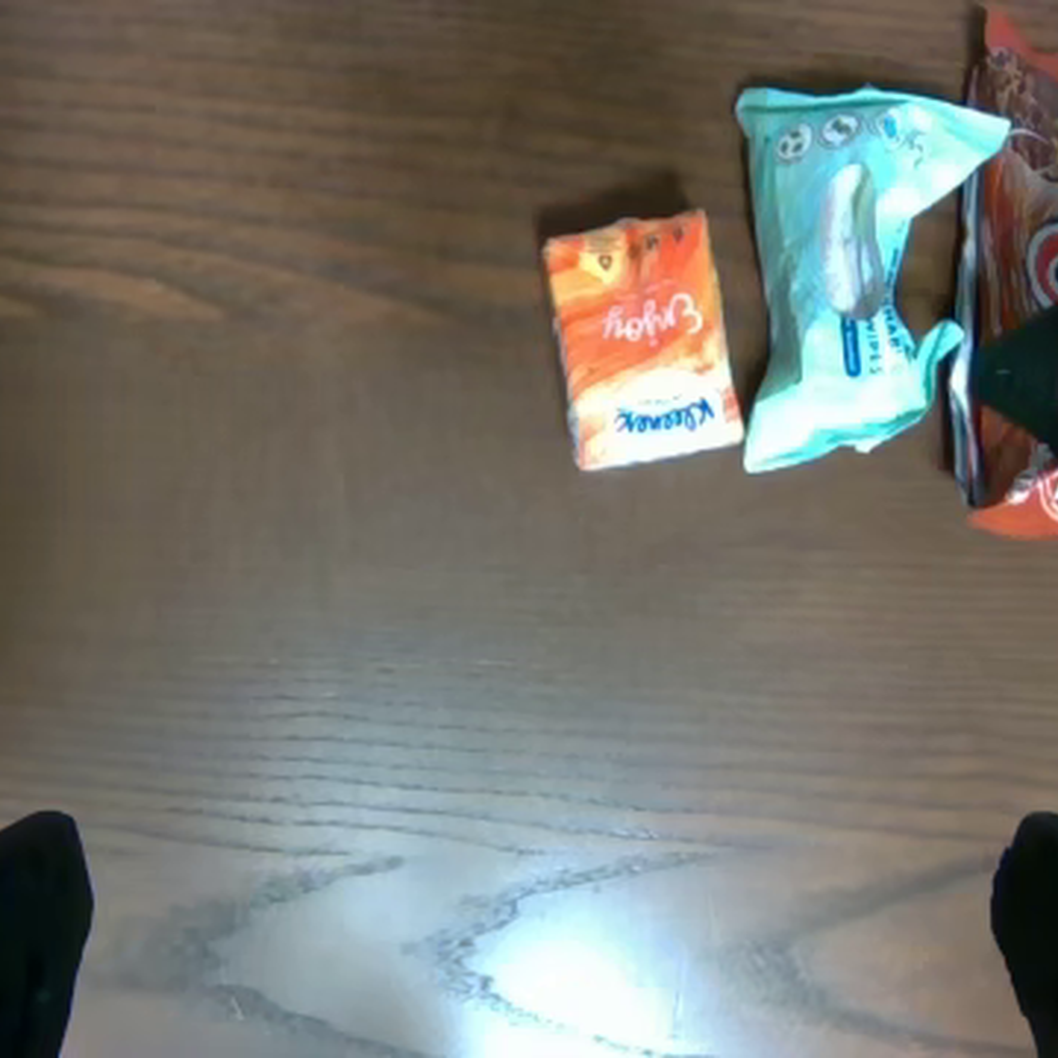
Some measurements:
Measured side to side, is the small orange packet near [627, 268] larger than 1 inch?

Yes.

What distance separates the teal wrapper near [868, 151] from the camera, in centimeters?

The distance from the camera to the teal wrapper near [868, 151] is 28.4 centimeters.

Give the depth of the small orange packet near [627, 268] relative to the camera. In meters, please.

Seen from the camera, the small orange packet near [627, 268] lies at a depth of 0.295 meters.

